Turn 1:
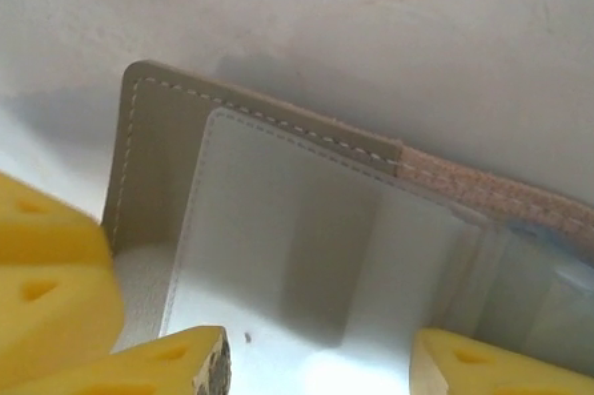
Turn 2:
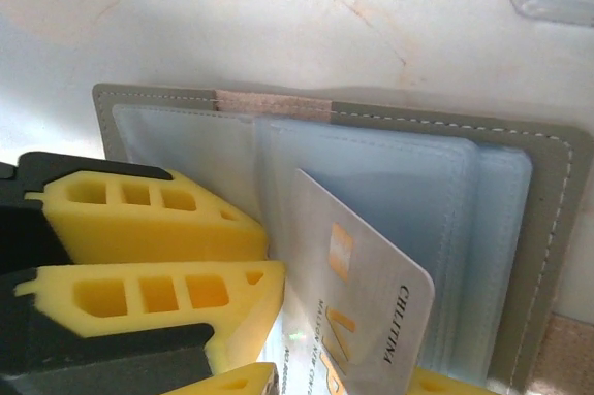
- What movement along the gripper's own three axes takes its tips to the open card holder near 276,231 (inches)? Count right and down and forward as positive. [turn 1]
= (-0.3, -0.5, +0.7)
